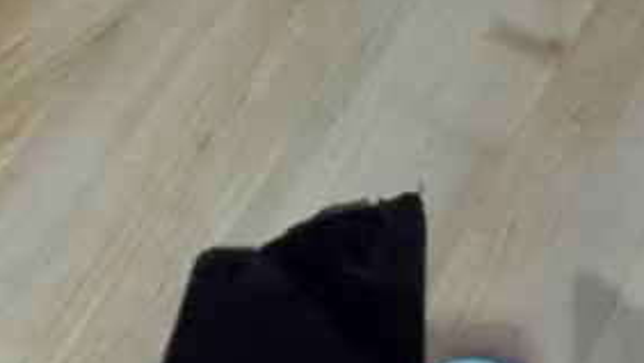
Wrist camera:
Using depth, how far is point (339, 42) from point (430, 211), in cm? Tell me briefly. ~11.2 centimeters
Point (430, 211) is how far from the camera, in cm? Tell me briefly. About 45.1 centimeters.
What depth would a depth sensor at the camera report for point (384, 37), in cm? Tell me briefly. About 48.0 centimeters.
Checking: how far is point (494, 14) from point (451, 293), in cm? Tell me briefly. Estimated: 16.6 centimeters.
Please report the distance between the lens and point (339, 42). I need it in cm. Tell me briefly. It's roughly 48.1 centimeters from the lens.
I'd like the distance from the camera to point (341, 117). I need it in cm. Tell me briefly. 47.0 centimeters, roughly.
